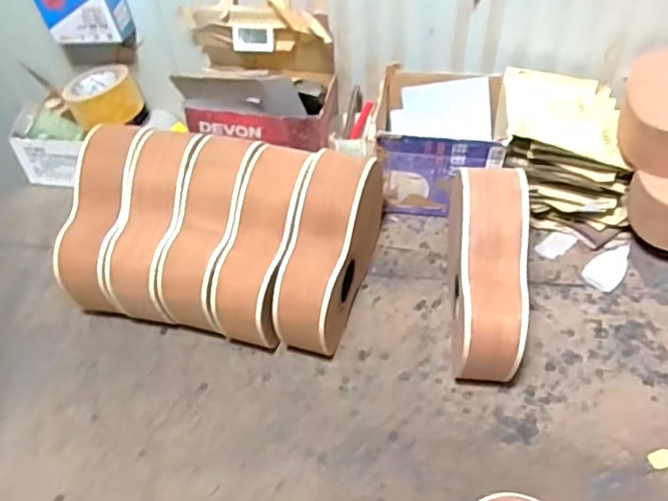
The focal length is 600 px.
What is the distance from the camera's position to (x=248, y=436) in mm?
669

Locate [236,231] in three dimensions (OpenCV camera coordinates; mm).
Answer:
(-112, -21, 687)

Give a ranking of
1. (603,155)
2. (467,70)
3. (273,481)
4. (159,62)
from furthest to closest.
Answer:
(159,62)
(467,70)
(603,155)
(273,481)

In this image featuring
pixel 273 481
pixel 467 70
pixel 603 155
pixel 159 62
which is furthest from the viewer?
pixel 159 62

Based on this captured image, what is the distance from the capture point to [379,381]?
70.7 cm

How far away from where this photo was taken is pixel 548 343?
28.27 inches

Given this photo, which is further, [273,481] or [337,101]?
[337,101]

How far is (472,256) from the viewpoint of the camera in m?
0.64

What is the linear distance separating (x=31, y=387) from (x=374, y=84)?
0.61m

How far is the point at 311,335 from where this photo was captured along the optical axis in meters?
0.65

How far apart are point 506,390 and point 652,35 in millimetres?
486

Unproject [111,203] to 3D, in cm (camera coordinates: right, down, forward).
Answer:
(-26.9, -5.6, 71.7)

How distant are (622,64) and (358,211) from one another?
426 millimetres

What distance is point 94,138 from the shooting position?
2.390 ft

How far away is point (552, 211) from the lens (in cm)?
81.9

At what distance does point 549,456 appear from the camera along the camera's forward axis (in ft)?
2.07

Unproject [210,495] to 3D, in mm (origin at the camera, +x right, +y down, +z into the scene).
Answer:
(-130, 259, 629)

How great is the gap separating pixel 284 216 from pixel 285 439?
250mm

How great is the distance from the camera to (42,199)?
947mm

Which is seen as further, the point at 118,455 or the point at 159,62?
the point at 159,62

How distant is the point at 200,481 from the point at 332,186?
13.86 inches

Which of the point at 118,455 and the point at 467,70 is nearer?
the point at 118,455

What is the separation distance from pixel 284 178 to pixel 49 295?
0.38 metres
